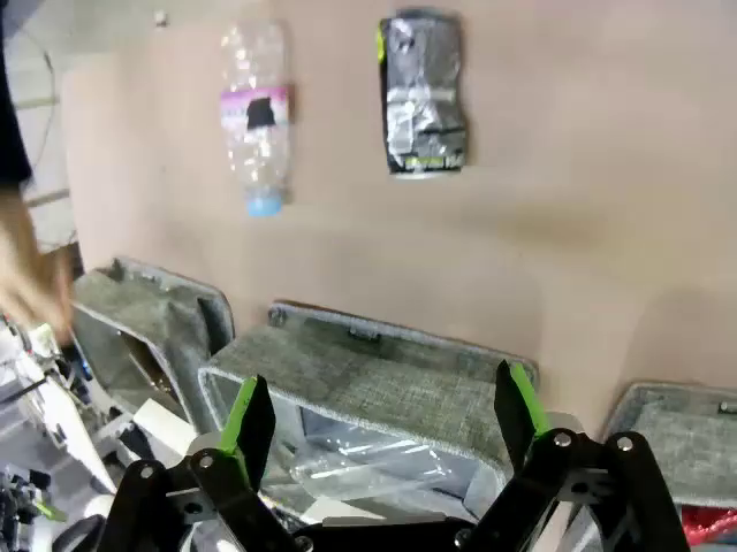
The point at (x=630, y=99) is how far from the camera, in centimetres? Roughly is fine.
Roughly 18 centimetres from the viewpoint.

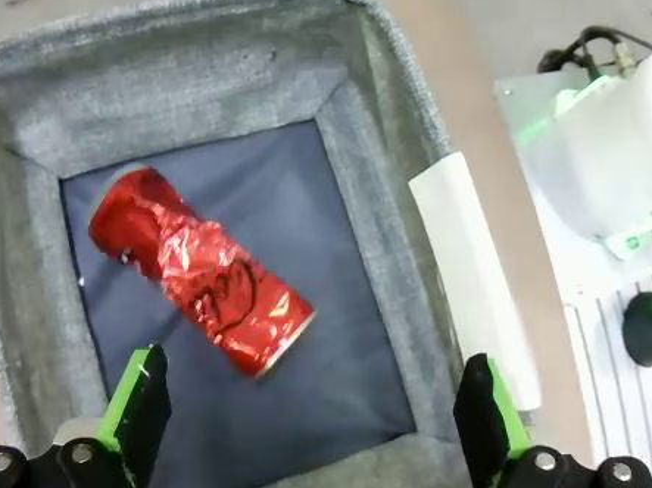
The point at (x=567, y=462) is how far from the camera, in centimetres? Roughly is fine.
Roughly 10 centimetres from the viewpoint.

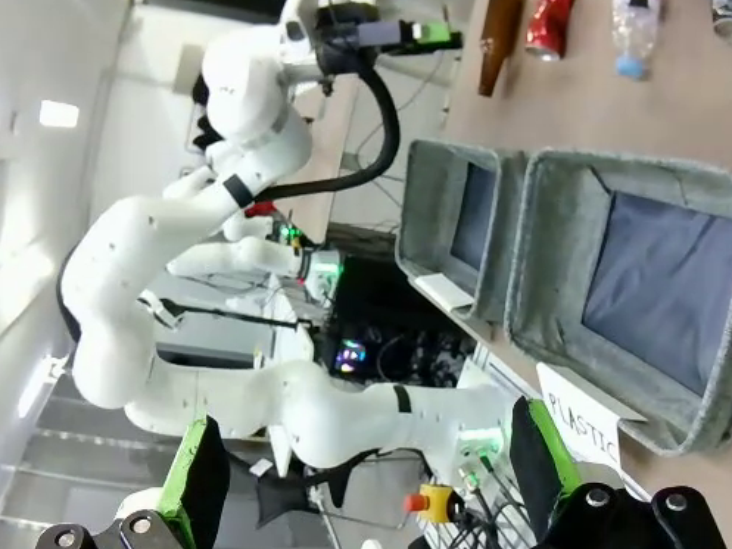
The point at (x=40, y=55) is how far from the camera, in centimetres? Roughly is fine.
Roughly 309 centimetres from the viewpoint.

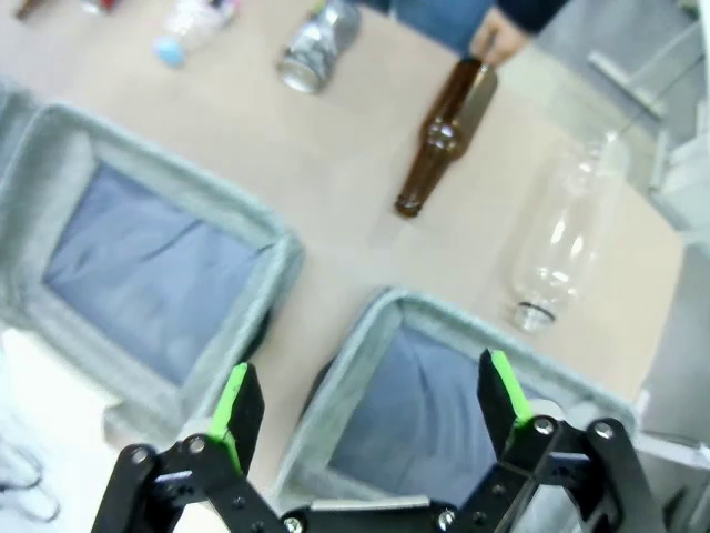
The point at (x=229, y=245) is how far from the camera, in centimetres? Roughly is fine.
Roughly 38 centimetres from the viewpoint.

